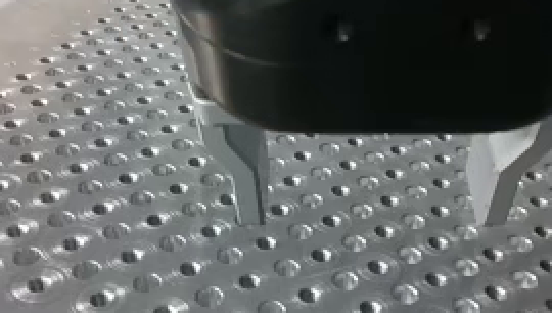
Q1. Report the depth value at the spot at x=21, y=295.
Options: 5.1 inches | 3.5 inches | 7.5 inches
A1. 7.5 inches

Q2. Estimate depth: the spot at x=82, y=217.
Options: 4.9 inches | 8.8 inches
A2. 8.8 inches

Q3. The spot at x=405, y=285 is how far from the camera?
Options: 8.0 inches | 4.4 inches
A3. 8.0 inches

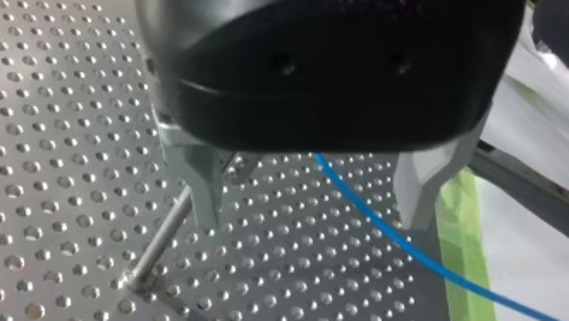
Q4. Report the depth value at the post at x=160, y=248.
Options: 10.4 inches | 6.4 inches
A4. 10.4 inches

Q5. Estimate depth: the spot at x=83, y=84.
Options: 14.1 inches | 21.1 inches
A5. 14.1 inches

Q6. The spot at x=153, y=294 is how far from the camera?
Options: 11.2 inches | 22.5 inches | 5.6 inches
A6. 11.2 inches

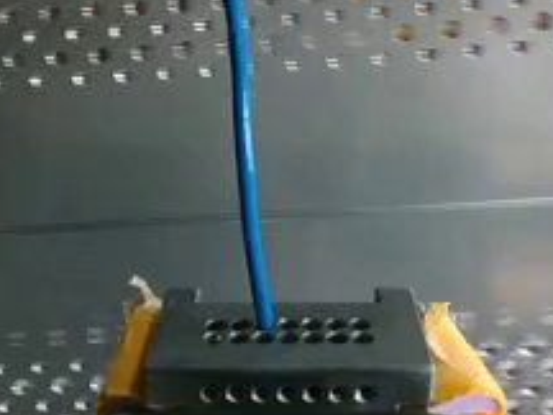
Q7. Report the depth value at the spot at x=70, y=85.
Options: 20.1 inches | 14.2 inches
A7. 14.2 inches

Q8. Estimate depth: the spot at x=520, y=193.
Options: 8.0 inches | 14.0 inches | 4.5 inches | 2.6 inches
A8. 14.0 inches

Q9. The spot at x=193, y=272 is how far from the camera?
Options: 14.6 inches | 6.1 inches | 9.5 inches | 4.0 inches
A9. 14.6 inches

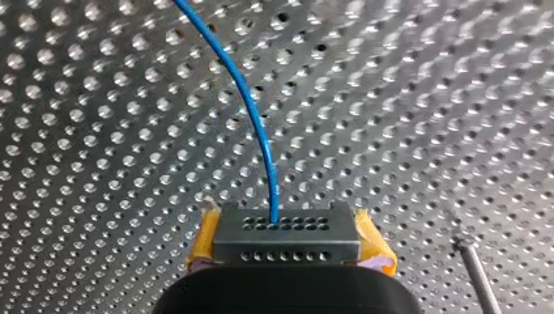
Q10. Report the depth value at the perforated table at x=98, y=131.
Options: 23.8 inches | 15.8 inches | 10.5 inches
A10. 10.5 inches

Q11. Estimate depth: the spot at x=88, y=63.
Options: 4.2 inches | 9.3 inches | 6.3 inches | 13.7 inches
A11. 9.3 inches

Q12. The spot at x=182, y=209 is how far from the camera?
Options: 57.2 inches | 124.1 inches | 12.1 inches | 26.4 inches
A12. 12.1 inches

